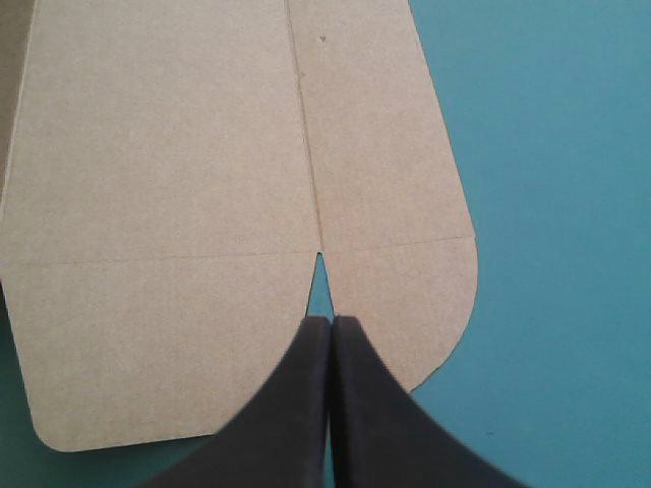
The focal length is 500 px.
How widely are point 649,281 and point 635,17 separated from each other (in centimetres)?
21.7

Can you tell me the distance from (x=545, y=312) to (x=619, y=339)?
0.041m

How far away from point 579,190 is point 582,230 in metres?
0.028

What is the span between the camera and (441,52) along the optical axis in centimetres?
37.1

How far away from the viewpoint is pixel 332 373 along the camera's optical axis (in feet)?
0.326

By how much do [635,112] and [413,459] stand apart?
36.8 cm

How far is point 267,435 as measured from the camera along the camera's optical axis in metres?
0.071

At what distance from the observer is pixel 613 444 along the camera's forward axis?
0.259 m

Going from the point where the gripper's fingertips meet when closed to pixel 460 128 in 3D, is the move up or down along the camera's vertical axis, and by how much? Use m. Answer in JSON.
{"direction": "up", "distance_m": 0.095}

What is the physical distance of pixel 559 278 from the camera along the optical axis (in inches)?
11.84

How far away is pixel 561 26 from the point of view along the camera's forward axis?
385 mm

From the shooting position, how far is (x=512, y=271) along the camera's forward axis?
0.300 metres

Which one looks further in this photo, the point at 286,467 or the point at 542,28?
the point at 542,28

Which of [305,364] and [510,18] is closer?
[305,364]

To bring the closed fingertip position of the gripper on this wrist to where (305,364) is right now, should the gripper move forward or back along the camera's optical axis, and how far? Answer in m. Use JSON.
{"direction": "back", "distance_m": 0.029}

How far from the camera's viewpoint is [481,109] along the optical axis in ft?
1.154

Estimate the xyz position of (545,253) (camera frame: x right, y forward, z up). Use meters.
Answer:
(0.135, 0.308, -0.020)

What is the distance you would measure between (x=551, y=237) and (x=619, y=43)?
6.97 inches

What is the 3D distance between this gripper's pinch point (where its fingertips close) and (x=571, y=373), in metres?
0.208

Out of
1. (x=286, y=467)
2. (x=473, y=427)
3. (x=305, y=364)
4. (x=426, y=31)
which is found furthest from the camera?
(x=426, y=31)

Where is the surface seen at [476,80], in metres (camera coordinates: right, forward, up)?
(0.109, 0.362, 0.100)

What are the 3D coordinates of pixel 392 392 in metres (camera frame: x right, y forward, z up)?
(0.011, 0.085, -0.029)

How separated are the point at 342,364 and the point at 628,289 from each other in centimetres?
26.8

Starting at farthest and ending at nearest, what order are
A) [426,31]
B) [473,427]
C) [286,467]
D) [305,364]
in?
[426,31] > [473,427] > [305,364] > [286,467]

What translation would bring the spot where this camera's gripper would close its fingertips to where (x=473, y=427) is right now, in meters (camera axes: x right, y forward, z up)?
(0.076, 0.139, -0.075)

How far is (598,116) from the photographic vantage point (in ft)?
1.152

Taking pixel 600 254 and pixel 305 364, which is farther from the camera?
pixel 600 254
